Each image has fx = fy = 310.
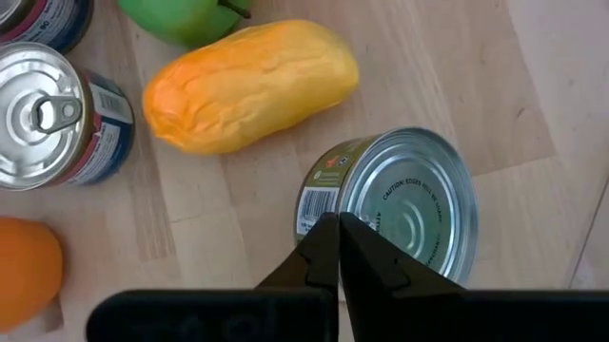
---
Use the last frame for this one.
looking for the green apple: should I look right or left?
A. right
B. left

B

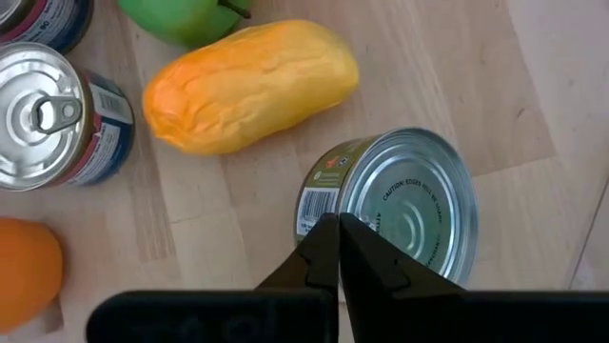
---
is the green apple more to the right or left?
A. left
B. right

A

